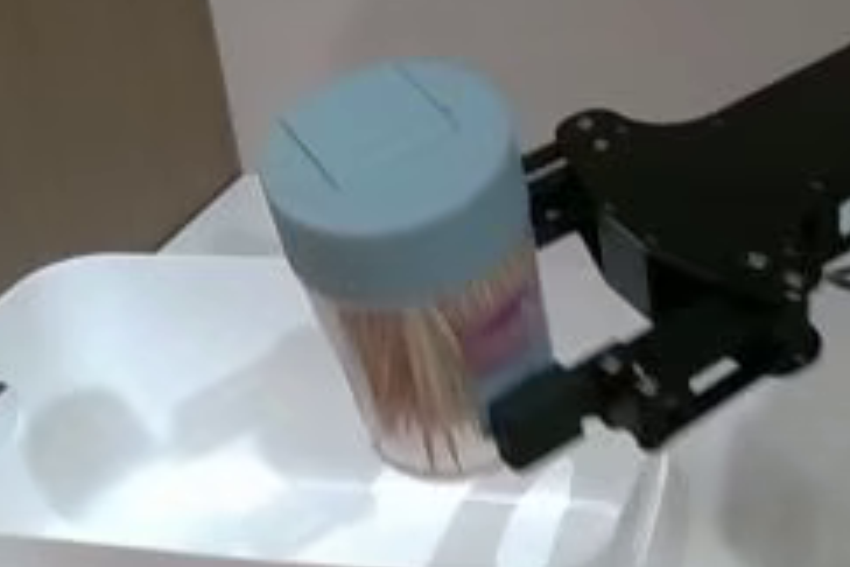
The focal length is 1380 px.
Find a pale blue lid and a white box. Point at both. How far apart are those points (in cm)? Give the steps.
Pale blue lid: at (393, 180), depth ≈ 27.9 cm
White box: at (127, 477), depth ≈ 64.6 cm
Gap across the image ≈ 20.8 cm
Depth gap = 64.6 − 27.9 = 36.7 cm
Distance = √(gap across the image² + depth gap²) = √(20.8² + 36.7²) = 42.2 cm
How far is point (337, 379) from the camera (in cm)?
63.0
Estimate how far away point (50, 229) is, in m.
0.788
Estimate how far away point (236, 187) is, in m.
0.956
